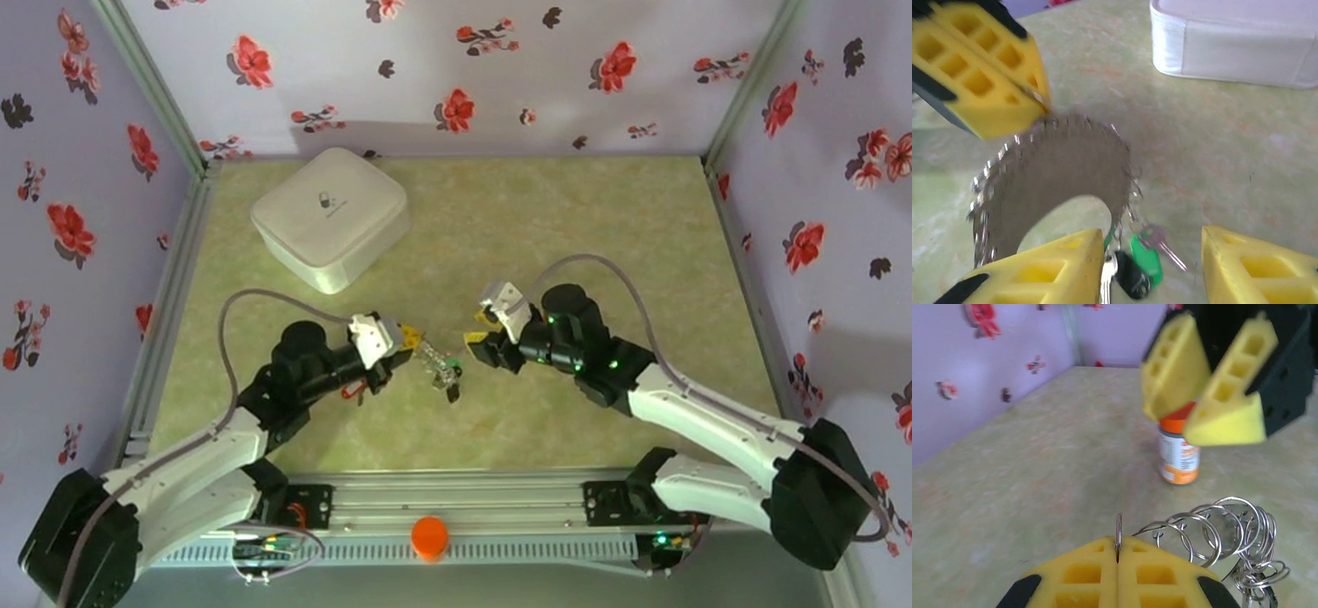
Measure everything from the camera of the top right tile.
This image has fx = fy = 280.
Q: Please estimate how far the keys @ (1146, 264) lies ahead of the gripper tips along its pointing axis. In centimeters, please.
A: 10.2 cm
